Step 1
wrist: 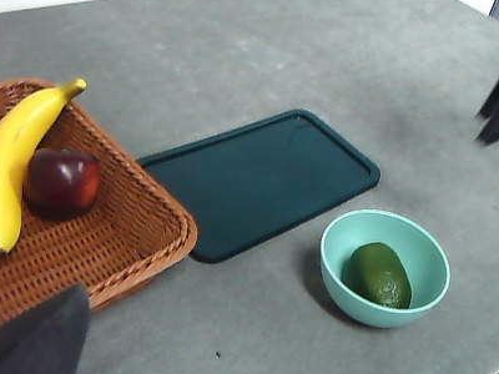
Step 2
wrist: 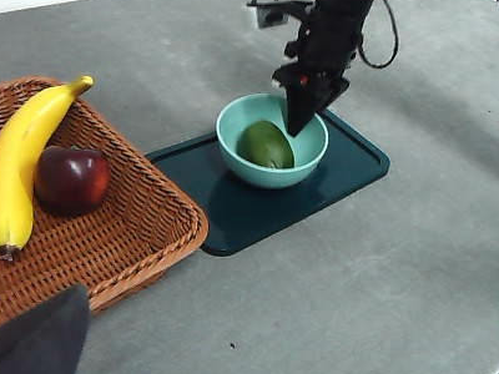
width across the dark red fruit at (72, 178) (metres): 0.061
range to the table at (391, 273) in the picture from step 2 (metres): 0.563
